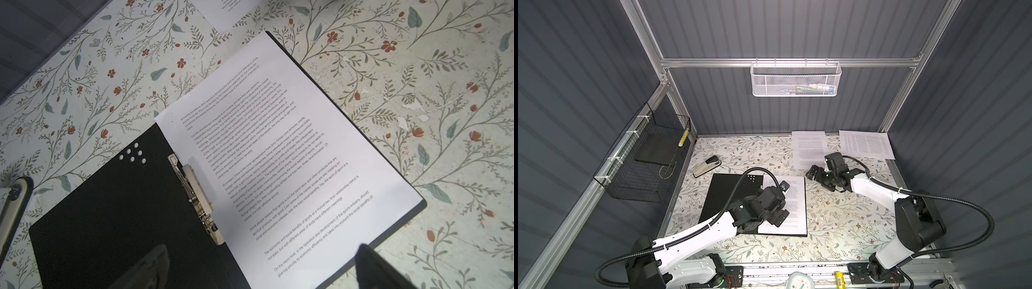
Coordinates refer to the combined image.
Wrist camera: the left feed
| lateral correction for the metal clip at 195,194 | left |
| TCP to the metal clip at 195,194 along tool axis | 0.141 m |
